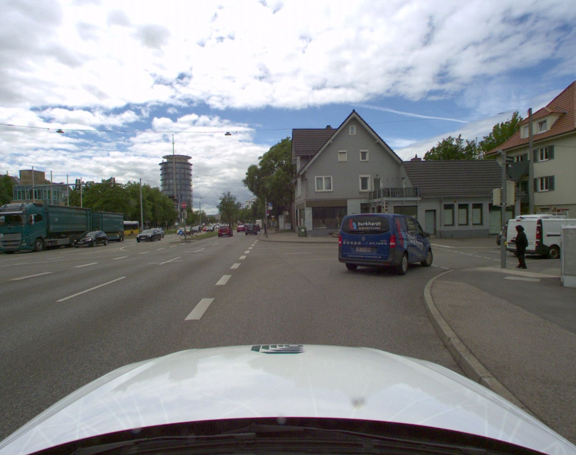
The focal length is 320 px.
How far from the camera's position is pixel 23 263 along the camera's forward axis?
14145 mm

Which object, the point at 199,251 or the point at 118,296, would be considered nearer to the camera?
the point at 118,296

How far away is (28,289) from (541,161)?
1584 inches

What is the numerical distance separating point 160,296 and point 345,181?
26.9 metres

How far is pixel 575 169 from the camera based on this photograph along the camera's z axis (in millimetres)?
28898

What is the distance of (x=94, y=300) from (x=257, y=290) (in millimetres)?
3406

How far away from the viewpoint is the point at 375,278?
9.14 metres

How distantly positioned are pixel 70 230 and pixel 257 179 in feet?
84.8

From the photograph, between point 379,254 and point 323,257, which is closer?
point 379,254

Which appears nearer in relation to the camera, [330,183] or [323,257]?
[323,257]

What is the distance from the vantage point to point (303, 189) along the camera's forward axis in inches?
1317

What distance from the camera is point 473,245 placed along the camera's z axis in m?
22.7

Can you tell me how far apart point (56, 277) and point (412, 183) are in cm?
2759

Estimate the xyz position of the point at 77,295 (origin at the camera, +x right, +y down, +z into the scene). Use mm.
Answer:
(-4642, 1480, 6833)

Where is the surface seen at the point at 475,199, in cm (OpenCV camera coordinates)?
(1594, -239, 2810)

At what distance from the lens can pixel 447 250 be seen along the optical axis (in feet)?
62.4

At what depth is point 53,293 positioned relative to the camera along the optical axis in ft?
23.3

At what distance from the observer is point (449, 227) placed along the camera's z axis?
92.2ft

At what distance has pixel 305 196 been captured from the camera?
31339mm

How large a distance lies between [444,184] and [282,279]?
25.2 meters

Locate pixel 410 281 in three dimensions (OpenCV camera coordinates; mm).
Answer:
(3252, 1411, 8741)

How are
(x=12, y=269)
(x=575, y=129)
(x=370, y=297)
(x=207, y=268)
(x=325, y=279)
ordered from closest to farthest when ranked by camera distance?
(x=370, y=297) < (x=325, y=279) < (x=207, y=268) < (x=12, y=269) < (x=575, y=129)

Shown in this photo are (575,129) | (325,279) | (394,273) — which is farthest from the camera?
(575,129)
